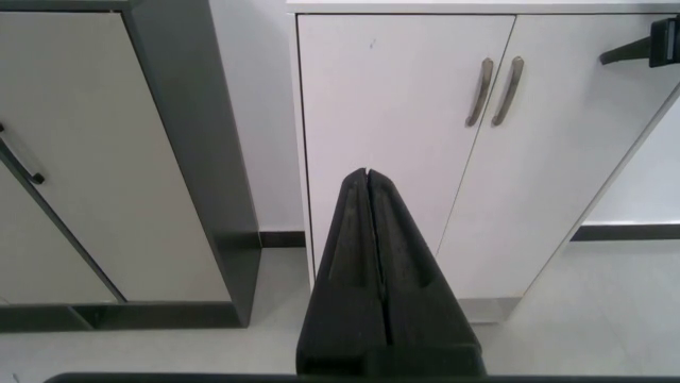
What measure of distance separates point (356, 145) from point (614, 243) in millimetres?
1179

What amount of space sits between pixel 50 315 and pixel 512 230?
46.61 inches

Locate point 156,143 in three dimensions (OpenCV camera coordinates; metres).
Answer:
(-0.285, -0.085, 0.545)

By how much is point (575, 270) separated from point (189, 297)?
1194 millimetres

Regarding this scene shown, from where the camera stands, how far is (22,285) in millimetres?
808

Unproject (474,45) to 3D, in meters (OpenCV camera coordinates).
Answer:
(0.179, -0.200, 0.456)

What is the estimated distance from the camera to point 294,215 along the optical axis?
1.100 metres

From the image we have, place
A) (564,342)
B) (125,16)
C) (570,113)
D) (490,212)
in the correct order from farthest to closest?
(564,342)
(490,212)
(570,113)
(125,16)

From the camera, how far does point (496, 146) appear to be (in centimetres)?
57.5

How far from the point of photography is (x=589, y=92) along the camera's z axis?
510 mm

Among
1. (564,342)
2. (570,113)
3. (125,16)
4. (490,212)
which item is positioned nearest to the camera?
(125,16)

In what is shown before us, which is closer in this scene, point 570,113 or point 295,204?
point 570,113

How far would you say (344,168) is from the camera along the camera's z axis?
59.6cm

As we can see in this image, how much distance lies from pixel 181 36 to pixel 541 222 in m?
0.764

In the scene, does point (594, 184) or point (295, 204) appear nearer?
point (594, 184)

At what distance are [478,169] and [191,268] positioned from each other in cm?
63.5

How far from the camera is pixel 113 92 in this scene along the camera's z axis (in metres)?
0.484

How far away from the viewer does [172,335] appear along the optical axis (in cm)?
96.9

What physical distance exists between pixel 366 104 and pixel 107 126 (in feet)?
1.278

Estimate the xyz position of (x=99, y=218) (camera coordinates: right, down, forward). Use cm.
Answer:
(-45.5, 4.1, 66.0)

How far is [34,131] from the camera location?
52.4 centimetres

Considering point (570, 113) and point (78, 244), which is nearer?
point (570, 113)

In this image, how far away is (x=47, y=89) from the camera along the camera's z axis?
479 mm
